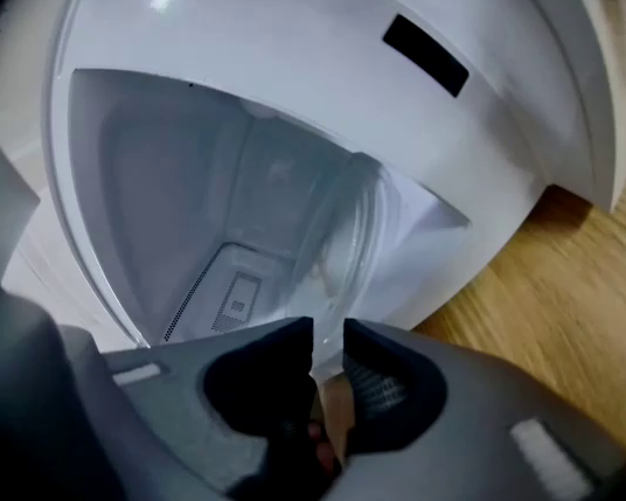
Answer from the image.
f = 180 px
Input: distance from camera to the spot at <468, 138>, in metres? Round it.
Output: 0.03
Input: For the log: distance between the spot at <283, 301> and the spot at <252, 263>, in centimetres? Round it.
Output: 11
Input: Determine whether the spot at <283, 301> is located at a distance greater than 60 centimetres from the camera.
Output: no
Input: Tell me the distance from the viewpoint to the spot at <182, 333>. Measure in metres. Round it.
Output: 0.21
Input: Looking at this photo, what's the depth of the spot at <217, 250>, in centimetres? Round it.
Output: 34
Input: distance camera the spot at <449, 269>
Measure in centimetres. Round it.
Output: 6
